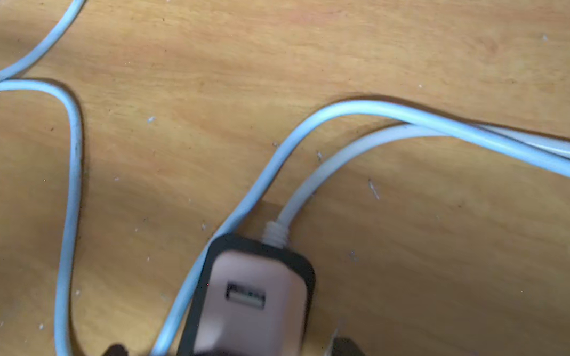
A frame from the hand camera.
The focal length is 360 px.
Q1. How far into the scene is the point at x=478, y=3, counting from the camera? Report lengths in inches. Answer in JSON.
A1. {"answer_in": 9.0}

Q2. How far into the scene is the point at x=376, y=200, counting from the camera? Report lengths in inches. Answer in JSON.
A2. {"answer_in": 7.6}

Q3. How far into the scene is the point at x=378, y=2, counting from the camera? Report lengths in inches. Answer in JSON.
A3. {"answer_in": 9.3}

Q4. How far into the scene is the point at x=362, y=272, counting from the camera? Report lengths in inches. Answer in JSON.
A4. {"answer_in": 7.1}

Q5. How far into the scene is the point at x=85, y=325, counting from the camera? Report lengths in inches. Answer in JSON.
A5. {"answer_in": 7.1}

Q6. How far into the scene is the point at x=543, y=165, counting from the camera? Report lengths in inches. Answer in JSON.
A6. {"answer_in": 7.5}

